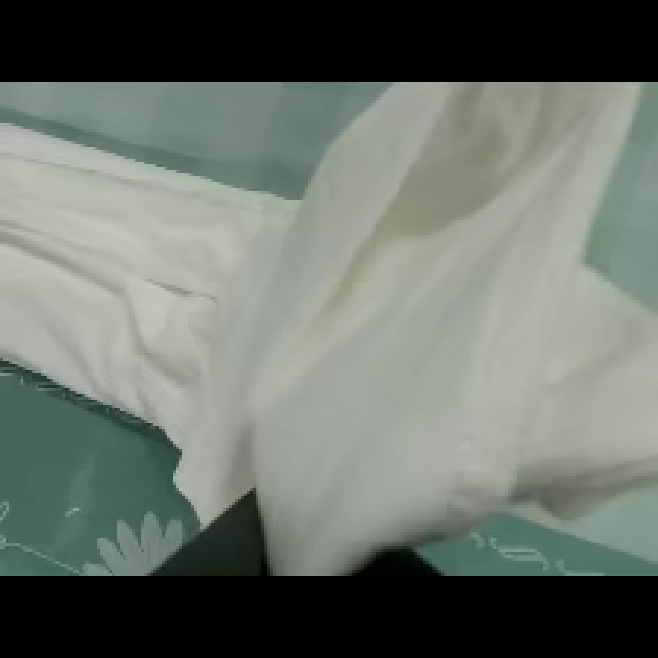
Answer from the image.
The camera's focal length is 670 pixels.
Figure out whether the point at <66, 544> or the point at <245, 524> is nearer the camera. The point at <245, 524>.
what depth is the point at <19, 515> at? 466 mm.
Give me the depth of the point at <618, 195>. 339 mm.
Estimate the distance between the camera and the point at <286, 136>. 402 mm.
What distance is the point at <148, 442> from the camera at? 441 mm.
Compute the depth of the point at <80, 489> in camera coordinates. 457 mm.
